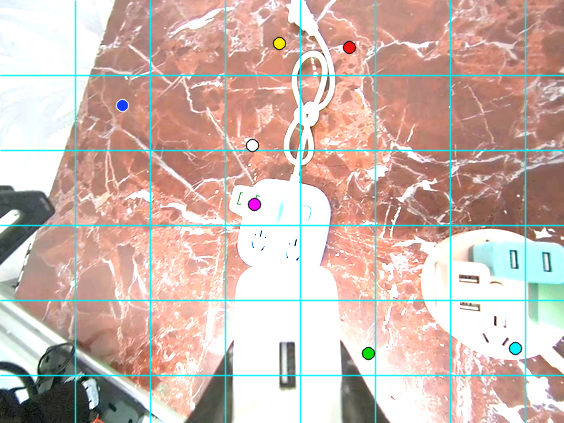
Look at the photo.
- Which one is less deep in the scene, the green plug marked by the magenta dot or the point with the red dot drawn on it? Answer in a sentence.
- Comparing the green plug marked by the magenta dot and the point with the red dot drawn on it, the smaller distance from the camera belongs to the green plug marked by the magenta dot.
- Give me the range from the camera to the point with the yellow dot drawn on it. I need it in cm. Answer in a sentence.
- The camera sees the point with the yellow dot drawn on it at a depth of 34.2cm.
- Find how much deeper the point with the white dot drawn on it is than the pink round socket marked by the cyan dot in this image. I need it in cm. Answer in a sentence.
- How much farther the point with the white dot drawn on it is than the pink round socket marked by the cyan dot from the camera: 13.6cm.
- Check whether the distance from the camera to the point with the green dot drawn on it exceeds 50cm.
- no
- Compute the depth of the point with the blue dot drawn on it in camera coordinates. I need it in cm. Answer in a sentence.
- The z-distance from the camera to the point with the blue dot drawn on it is 42.0cm.
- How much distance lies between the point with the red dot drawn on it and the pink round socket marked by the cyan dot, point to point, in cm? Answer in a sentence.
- The distance of the point with the red dot drawn on it from the pink round socket marked by the cyan dot is about 34.1cm.
